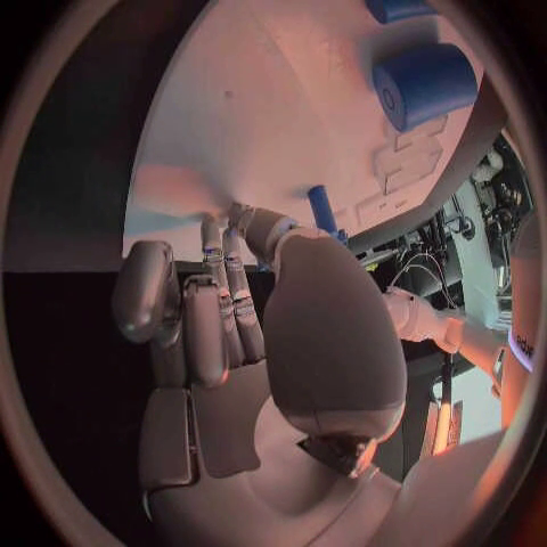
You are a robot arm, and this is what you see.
When the spot at column 351, row 149 and the spot at column 328, row 115 are compared by camera distance, the farther is the spot at column 351, row 149.
Relative to the camera, the spot at column 381, row 160 sits at a depth of 10.5 centimetres.
Between the spot at column 168, row 156 and the spot at column 385, row 203, the one that comes first in depth is the spot at column 168, row 156.
Taking depth into account, the spot at column 351, row 149 and the spot at column 328, row 115 are 4.0 centimetres apart.
Measured from the camera, the spot at column 357, row 198 is 16.9 centimetres away.
The spot at column 284, row 123 appears at a camera distance of 7.1 centimetres.
